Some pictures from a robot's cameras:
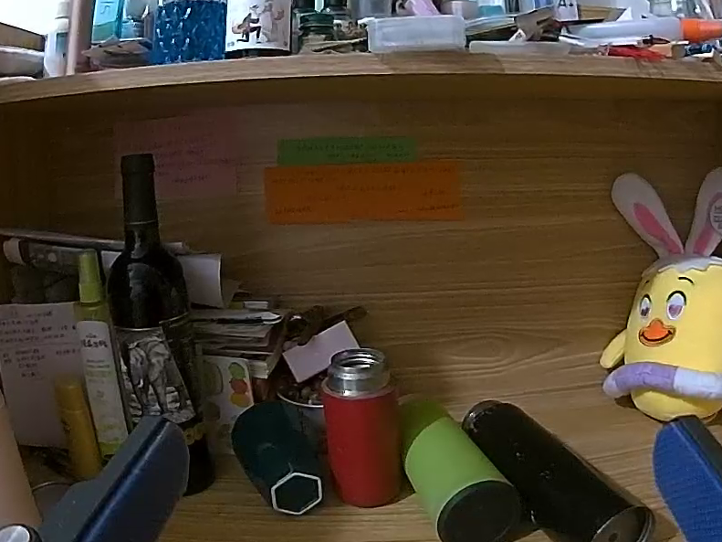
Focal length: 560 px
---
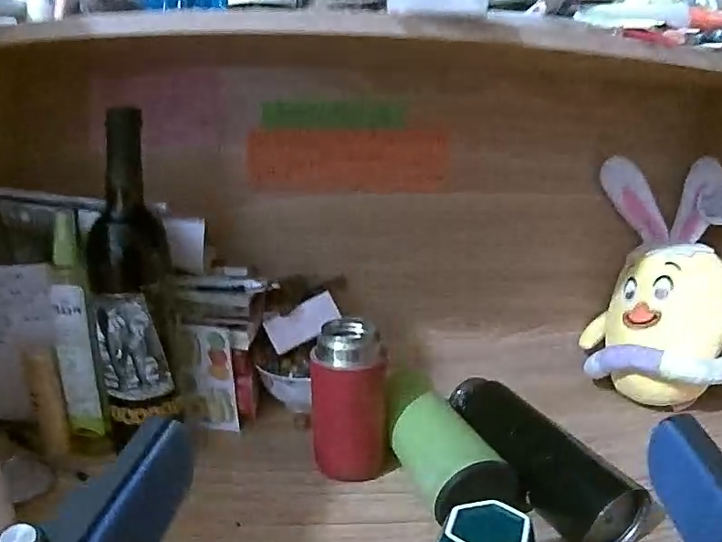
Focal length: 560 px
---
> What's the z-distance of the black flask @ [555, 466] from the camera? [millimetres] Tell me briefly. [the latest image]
The black flask @ [555, 466] lies at roughly 376mm from the camera.
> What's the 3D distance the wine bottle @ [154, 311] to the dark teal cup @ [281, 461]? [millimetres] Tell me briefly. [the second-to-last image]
The wine bottle @ [154, 311] and the dark teal cup @ [281, 461] are 159mm apart.
